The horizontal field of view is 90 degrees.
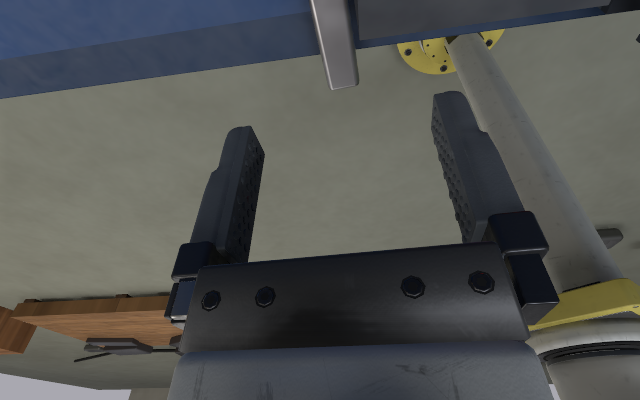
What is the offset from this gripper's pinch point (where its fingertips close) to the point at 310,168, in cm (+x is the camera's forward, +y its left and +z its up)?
(154.4, 5.8, 13.5)

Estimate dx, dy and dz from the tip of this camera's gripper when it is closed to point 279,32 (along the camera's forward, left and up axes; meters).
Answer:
(0.146, 0.043, 0.114)

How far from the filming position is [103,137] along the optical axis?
4.935 ft

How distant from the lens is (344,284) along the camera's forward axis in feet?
0.22

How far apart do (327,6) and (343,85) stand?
0.227 feet

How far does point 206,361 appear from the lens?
64 millimetres

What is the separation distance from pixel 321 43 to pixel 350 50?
0.03 metres

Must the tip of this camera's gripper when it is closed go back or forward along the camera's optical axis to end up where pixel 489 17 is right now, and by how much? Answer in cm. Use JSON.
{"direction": "forward", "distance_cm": 5.9}

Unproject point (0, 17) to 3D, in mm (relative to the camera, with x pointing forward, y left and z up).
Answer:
(264, 264, 151)

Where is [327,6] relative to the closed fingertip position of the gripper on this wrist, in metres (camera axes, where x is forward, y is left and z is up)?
(0.114, 0.003, 0.117)

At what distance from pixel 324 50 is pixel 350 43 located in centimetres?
2.2

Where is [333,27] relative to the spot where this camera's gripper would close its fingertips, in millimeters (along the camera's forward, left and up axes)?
(127, -2, 108)

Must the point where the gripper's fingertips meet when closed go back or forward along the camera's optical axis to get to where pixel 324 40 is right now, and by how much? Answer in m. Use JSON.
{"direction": "forward", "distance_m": 0.135}

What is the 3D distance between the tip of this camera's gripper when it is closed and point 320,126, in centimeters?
135.2

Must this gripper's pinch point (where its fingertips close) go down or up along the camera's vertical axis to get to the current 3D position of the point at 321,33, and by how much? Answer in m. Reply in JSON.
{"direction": "up", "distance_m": 0.105}

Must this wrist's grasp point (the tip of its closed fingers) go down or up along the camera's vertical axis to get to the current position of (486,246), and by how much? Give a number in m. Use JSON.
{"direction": "down", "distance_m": 0.039}

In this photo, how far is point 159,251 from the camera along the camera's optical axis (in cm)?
243.1

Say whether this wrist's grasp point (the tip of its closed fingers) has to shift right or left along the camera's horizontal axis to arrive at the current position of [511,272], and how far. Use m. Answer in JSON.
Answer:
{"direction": "right", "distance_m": 0.036}

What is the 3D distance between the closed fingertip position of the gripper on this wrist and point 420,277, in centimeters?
7.7

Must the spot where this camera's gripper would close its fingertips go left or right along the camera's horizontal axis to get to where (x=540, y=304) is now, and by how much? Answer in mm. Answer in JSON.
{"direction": "right", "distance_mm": 38}
